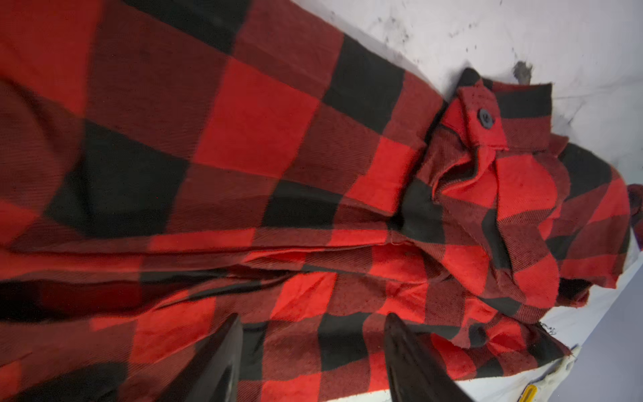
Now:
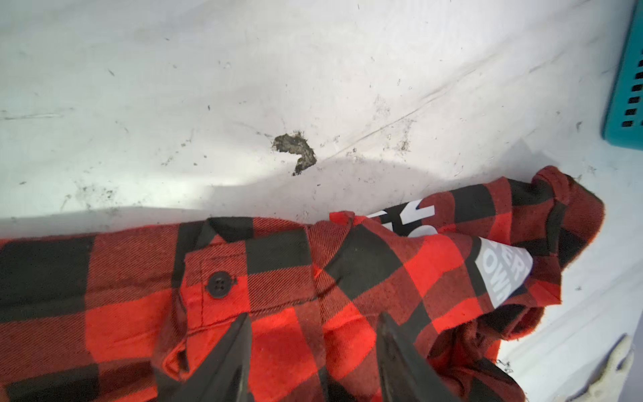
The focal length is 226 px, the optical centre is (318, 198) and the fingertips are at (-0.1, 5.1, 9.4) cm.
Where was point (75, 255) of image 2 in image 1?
[390, 78]
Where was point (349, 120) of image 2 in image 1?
[558, 77]
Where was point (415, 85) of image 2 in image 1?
[601, 73]
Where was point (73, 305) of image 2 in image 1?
[378, 124]
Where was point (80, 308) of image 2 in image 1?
[380, 130]
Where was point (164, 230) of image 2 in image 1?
[436, 97]
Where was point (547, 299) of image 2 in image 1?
[611, 284]
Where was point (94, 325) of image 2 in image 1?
[379, 153]
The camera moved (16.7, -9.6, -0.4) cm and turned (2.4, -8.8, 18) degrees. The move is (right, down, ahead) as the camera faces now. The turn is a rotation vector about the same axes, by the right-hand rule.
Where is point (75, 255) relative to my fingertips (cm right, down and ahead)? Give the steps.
Same point in image 1: (390, 78)
Lens distortion: small
Corrected for the turn = (390, 78) rotated by (-2.4, 8.8, -18) degrees = (386, 62)
Parallax in x = 386 - 75 = 311 px
Pixels from centre = 386 - 318 = 68 px
Depth = (focal length × move right - pixels from centre × move ahead) / parallax = (226 × 16.7 - 68 × (-0.4)) / 311 = (3774.2 - (-27.2)) / 311 = 3801.4 / 311 = 12.2 cm
Right of the camera ≈ -13.2 cm
Down from the camera ≈ 2.9 cm
Offset = (right, down, depth) - fingertips = (-13.2, 2.9, 12.2) - (-0.1, 5.1, 9.4) = (-13.1, -2.2, 2.8) cm
Between the fingers? no
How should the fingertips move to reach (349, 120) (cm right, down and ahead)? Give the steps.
Same point in image 1: (558, 77)
Lens distortion: small
Corrected for the turn = (558, 77) rotated by (-2.4, 8.8, -18) degrees = (576, -16)
Parallax in x = 576 - 349 = 227 px
Pixels from centre = 576 - 318 = 258 px
Depth = (focal length × move right - pixels from centre × move ahead) / parallax = (226 × 16.7 - 258 × (-0.4)) / 227 = (3774.2 - (-103.2)) / 227 = 3877.4 / 227 = 17.1 cm
Right of the camera ≈ 2.4 cm
Down from the camera ≈ -5.5 cm
Offset = (right, down, depth) - fingertips = (2.4, -5.5, 17.1) - (-0.1, 5.1, 9.4) = (2.5, -10.6, 7.7) cm
Between the fingers? no
